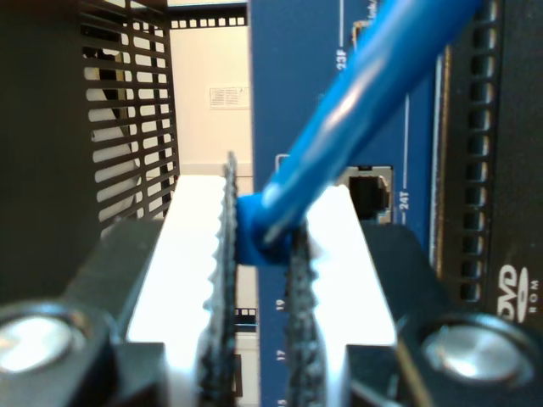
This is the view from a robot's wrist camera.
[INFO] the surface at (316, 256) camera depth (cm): 8.6
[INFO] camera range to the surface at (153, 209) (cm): 48.7
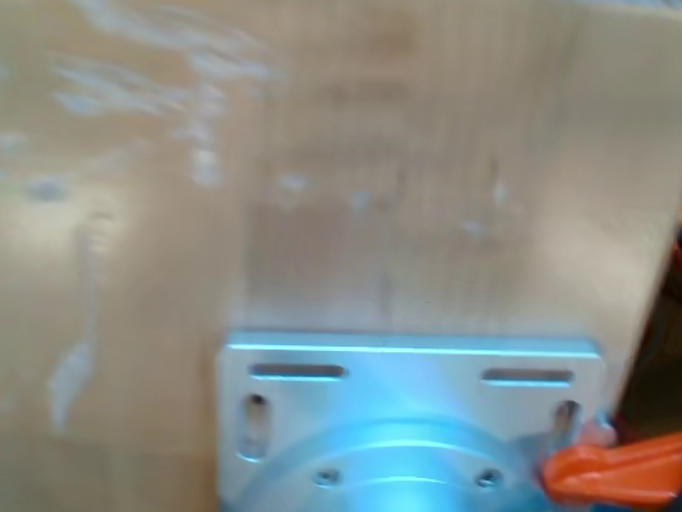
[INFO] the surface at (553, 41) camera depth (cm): 24.3
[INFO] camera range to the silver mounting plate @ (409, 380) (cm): 28.7
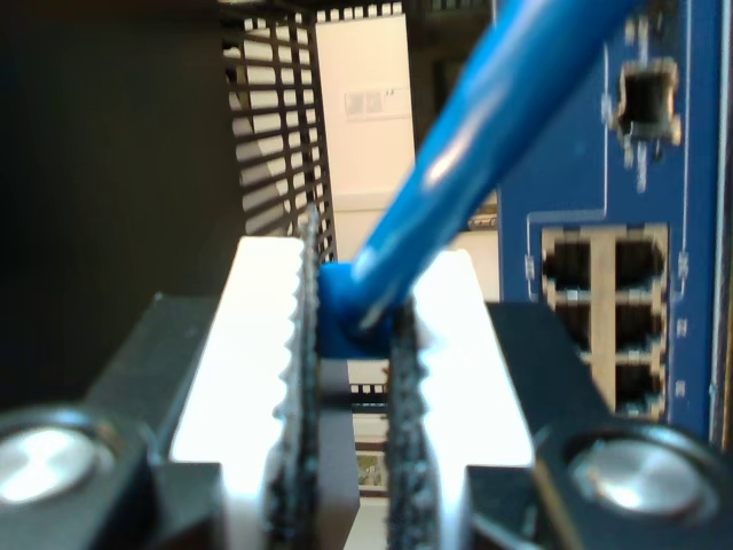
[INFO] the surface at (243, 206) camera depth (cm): 39.7
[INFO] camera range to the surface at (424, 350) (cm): 8.5
